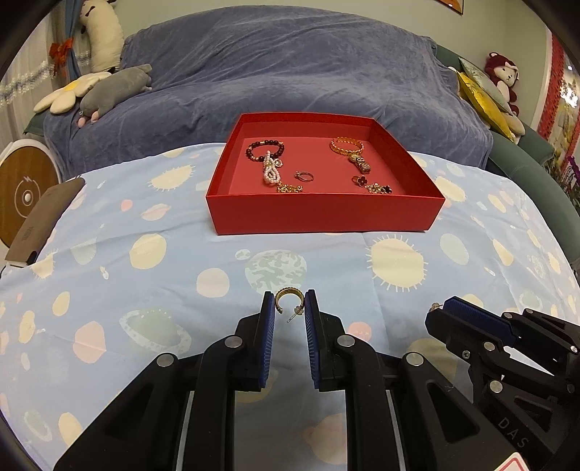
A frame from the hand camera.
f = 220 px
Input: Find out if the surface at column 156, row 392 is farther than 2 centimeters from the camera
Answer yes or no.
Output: yes
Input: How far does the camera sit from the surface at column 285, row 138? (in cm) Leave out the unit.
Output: 36.3
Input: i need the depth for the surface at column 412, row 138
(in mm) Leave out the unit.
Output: 726
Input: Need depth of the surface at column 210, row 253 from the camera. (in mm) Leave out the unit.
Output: 201
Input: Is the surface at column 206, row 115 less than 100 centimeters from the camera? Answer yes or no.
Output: yes
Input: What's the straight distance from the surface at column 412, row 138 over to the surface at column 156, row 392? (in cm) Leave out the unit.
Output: 97.2
